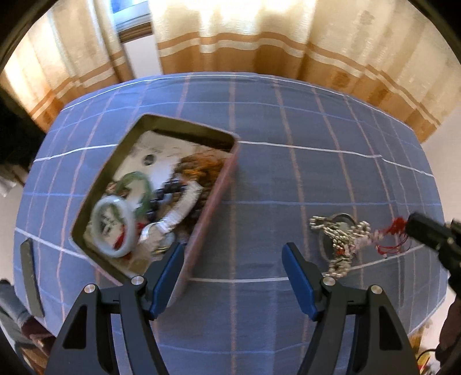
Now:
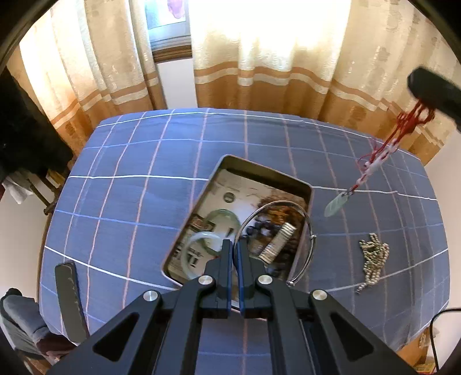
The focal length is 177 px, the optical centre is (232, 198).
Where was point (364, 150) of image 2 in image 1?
[338, 107]
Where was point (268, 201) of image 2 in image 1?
[187, 160]
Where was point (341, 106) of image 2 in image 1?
[321, 72]
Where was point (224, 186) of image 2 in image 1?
[146, 148]
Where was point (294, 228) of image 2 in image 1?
[201, 189]
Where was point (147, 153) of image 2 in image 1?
[90, 127]
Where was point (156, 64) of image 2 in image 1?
[123, 44]
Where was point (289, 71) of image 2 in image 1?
[256, 34]
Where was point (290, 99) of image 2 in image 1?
[263, 66]
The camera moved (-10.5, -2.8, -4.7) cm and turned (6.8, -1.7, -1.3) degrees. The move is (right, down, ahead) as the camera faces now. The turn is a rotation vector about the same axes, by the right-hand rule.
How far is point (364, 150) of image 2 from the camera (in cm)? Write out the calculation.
In image 1: (338, 107)
Lens distortion: too large to triangulate
Estimated depth ≈ 35.5 cm
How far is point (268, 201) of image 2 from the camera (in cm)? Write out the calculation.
In image 1: (187, 160)
Lens distortion: small
Corrected for the turn = (187, 160) rotated by (-6.8, 1.7, 1.3) degrees = (194, 181)
Shift in x = 194 − 268 = -74 px
Pixels from centre = 194 − 232 = -38 px
Depth = (focal length × move right − pixels from centre × move ahead) ÷ shift = (177 × (-10.5) − (-38) × (-4.7)) ÷ (-74) = (-1858.5 − 178.6) ÷ (-74) = -2037.1 ÷ (-74) = 27.5 cm
